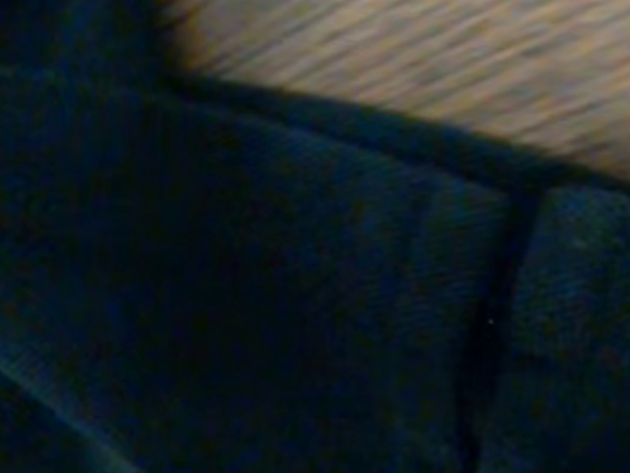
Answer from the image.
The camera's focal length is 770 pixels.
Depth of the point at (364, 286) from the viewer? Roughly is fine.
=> Roughly 0.10 metres.
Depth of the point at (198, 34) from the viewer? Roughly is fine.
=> Roughly 0.11 metres.
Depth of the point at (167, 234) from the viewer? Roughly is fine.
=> Roughly 0.10 metres.
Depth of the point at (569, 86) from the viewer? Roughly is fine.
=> Roughly 0.09 metres.
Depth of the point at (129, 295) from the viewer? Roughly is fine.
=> Roughly 0.10 metres.
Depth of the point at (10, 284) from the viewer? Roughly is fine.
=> Roughly 0.11 metres.
